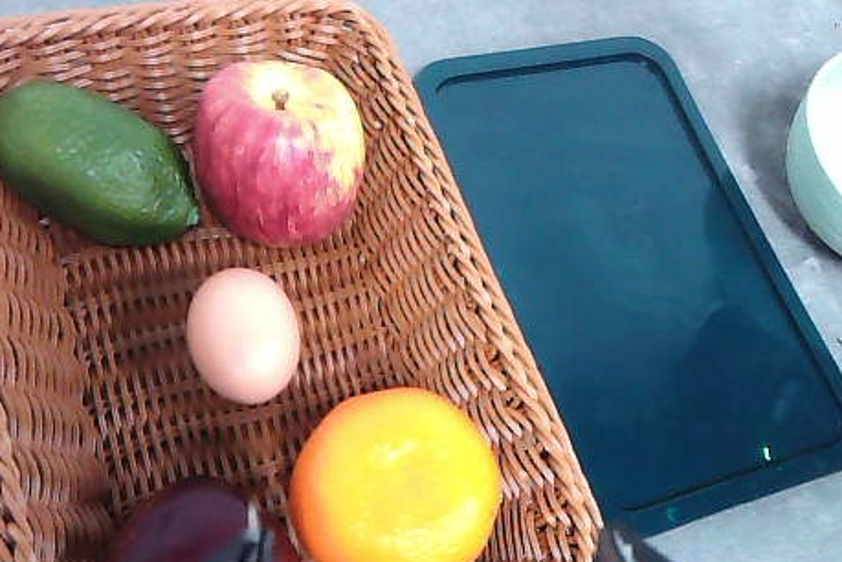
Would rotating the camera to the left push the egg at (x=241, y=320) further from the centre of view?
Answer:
No
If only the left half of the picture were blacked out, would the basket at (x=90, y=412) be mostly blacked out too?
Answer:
Yes
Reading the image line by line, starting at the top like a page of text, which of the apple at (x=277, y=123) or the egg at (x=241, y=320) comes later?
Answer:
The egg
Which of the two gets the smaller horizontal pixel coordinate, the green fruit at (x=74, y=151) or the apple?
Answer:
The green fruit
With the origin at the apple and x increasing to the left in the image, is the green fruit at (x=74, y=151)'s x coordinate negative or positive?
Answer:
Positive
